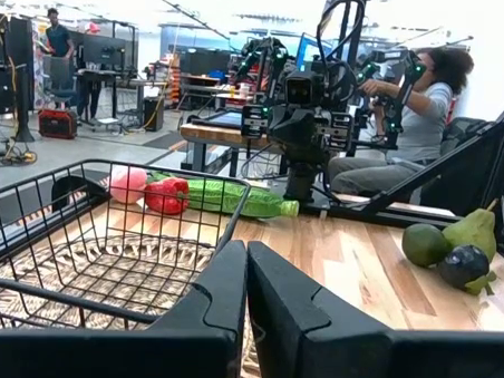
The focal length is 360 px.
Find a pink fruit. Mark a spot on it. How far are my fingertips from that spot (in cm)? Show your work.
Where the fingertips would meet: at (252, 259), depth ≈ 11.0 cm
Pink fruit: at (128, 180), depth ≈ 66.8 cm
Ahead = object depth - fingertip depth = 66.8 - 11.0 = 55.8 cm
Right of the fingertips ≈ -17.6 cm
Down from the fingertips ≈ -4.8 cm
Total distance = sqrt(ahead^2 + right^2 + down^2) = sqrt(55.8^2 + (-17.6)^2 + (-4.8)^2) = 58.7 cm
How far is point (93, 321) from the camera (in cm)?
36.6
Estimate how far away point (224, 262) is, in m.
0.086
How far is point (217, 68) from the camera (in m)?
5.177
